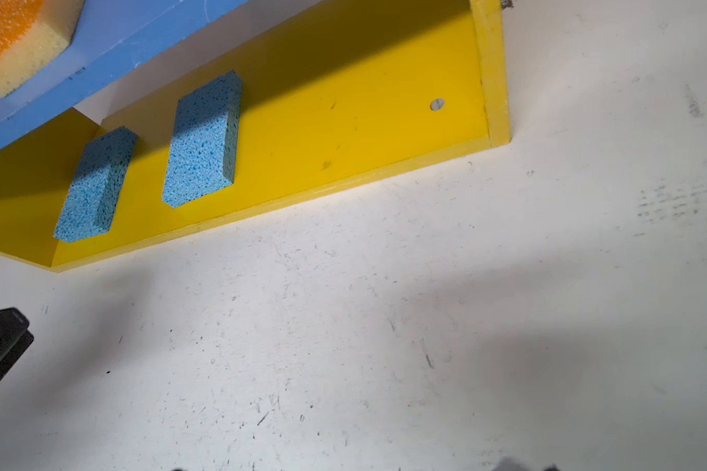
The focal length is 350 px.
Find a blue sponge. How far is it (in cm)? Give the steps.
Position in the image: (206, 128)
Edge pixels: (196, 199), (214, 80)
Span in the image = √((214 − 196)² + (199 − 80)²) = 120 px
Real span ≈ 11.9 cm
Depth = focal length × real span ÷ span in the image = 350 × 11.9 ÷ 120 = 34.7 cm
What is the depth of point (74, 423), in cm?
32.4
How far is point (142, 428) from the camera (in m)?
0.285
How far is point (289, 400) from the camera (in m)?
0.237
